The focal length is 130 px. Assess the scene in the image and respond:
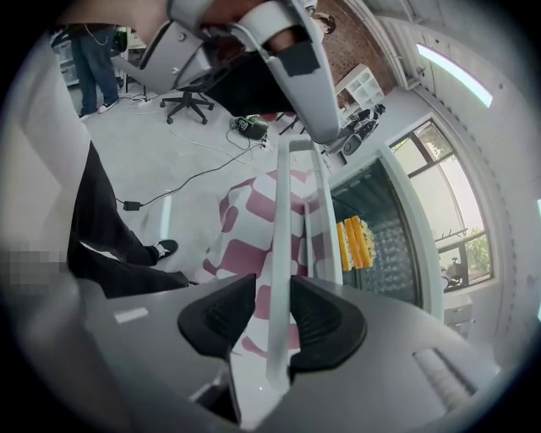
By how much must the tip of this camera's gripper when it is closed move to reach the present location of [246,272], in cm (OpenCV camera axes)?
(-4.6, 6.6, 12.5)

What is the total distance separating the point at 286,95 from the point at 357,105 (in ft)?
12.253

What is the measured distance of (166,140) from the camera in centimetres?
86.2

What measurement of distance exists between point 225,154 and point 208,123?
0.488 meters

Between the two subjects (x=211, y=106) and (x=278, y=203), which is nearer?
(x=278, y=203)

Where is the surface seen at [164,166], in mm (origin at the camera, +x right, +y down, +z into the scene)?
(-873, -366, 803)

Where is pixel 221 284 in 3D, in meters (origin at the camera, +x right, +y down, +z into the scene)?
(-0.037, 0.051, 0.078)

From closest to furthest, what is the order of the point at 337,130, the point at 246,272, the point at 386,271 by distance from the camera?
the point at 337,130, the point at 246,272, the point at 386,271

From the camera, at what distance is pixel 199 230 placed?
0.821 meters

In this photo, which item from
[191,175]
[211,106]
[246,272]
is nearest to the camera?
[246,272]

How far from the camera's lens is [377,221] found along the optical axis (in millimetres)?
364

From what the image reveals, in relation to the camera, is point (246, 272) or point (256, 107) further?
point (246, 272)

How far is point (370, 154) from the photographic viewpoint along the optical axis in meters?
0.205

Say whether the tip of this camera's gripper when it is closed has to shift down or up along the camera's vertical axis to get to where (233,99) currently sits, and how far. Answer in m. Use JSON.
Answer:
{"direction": "up", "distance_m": 0.150}

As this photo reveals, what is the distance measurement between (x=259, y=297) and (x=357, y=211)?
382 millimetres

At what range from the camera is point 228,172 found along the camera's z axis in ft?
3.719

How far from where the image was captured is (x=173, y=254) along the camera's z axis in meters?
0.666

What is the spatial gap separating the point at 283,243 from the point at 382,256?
16.45 inches

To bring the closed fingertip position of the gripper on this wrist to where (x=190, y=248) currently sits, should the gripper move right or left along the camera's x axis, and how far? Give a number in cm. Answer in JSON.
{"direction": "left", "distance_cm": 54.4}

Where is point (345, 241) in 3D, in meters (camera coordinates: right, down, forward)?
(0.158, 0.065, 0.256)

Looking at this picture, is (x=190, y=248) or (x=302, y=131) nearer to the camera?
(x=190, y=248)

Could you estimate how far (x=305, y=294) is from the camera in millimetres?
82

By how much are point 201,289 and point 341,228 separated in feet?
0.941

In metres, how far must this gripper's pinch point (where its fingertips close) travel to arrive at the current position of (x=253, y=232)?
0.170

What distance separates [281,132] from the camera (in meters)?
1.858

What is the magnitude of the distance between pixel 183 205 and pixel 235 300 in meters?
0.969

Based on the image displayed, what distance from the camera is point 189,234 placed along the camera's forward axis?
2.529ft
